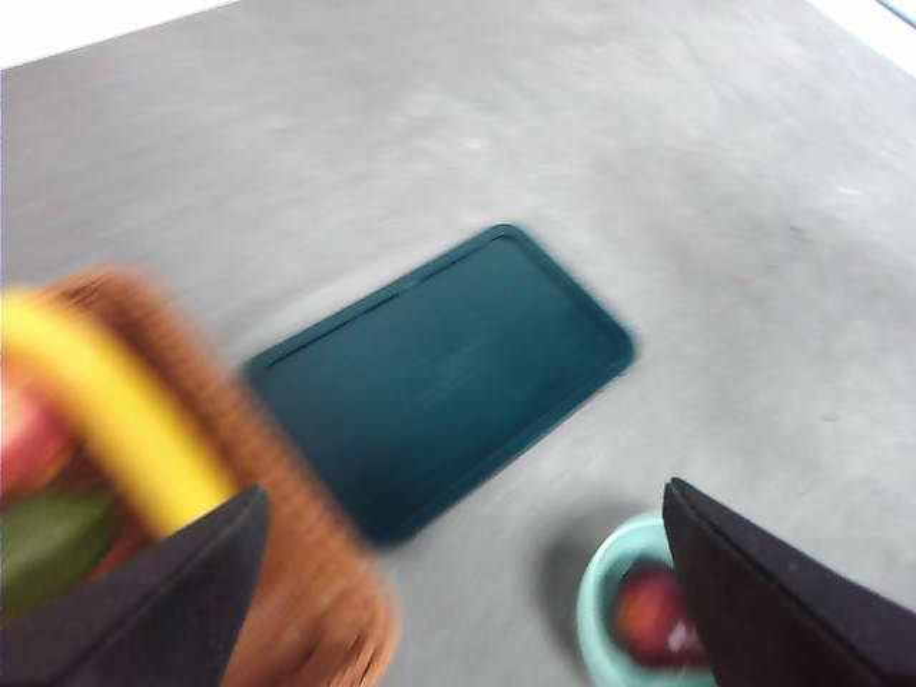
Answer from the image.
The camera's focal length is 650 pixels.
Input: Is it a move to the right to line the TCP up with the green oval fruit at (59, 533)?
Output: no
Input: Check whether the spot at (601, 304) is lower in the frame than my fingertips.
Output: no
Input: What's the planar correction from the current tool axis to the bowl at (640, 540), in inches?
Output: 4.1 inches right, then 7.2 inches down
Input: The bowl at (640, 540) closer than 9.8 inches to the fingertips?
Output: no
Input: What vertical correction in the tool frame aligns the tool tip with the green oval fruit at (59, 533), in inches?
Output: 5.1 inches down
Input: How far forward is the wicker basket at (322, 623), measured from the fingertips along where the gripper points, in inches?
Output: 6.8 inches
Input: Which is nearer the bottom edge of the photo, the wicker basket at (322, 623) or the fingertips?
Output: the wicker basket at (322, 623)
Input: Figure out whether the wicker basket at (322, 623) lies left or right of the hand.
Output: left
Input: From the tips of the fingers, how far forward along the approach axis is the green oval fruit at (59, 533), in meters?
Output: 0.166 meters
